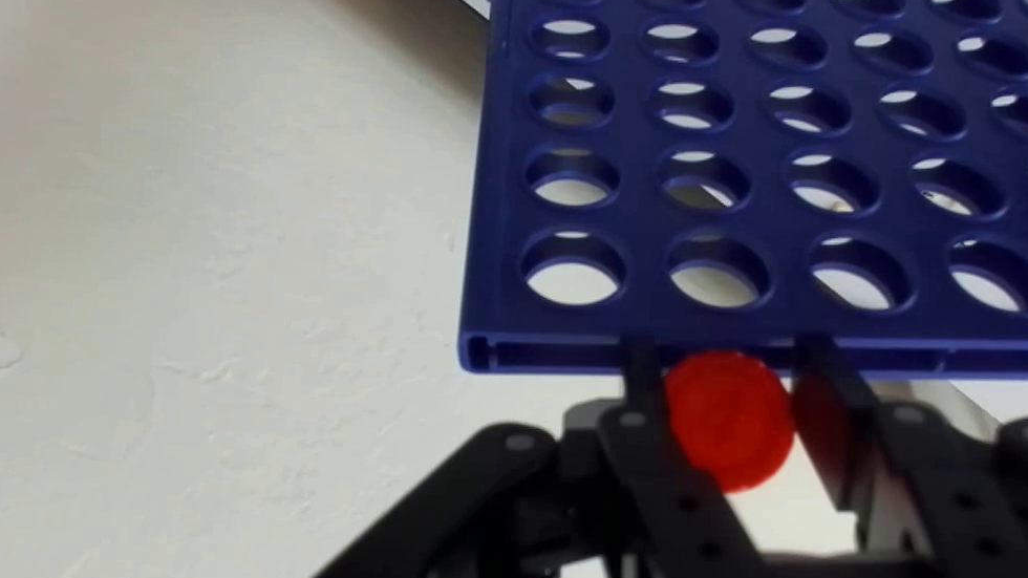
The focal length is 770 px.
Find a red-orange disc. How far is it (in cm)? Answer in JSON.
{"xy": [728, 400], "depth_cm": 15.9}
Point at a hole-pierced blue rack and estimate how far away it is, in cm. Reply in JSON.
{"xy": [873, 137], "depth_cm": 21.5}
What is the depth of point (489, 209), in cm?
19.0
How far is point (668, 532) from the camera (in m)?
0.092
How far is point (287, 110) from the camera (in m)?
0.311
